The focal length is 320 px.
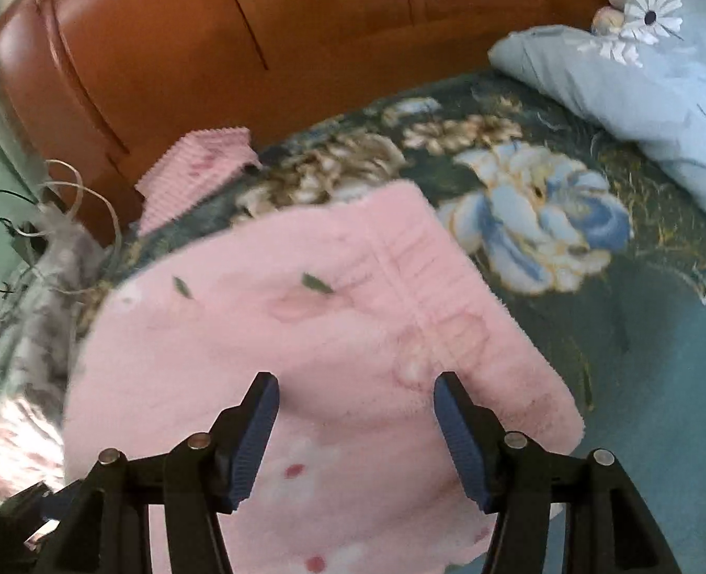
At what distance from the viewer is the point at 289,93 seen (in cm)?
40.9

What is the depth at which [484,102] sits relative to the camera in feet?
1.188

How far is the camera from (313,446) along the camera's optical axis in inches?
5.07

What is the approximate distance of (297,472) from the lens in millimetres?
124

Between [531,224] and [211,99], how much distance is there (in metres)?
0.439

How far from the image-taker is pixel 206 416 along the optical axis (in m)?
0.147

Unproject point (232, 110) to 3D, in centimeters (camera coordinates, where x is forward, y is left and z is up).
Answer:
(39.9, 17.7, 26.1)

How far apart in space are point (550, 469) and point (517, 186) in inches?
10.13

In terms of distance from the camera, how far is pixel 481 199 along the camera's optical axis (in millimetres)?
256

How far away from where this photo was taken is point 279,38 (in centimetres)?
34.7

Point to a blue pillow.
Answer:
[670,92]

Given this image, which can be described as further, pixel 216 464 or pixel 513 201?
pixel 513 201

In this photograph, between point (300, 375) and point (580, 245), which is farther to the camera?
point (580, 245)

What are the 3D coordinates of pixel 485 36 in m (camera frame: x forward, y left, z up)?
(0.406, -0.234, 0.447)

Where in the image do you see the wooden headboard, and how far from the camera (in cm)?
(303,41), 36.0 cm

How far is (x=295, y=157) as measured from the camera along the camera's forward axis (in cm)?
39.1

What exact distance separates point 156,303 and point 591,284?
30.5cm

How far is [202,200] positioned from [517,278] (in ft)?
1.281

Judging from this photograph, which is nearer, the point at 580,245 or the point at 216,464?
the point at 216,464
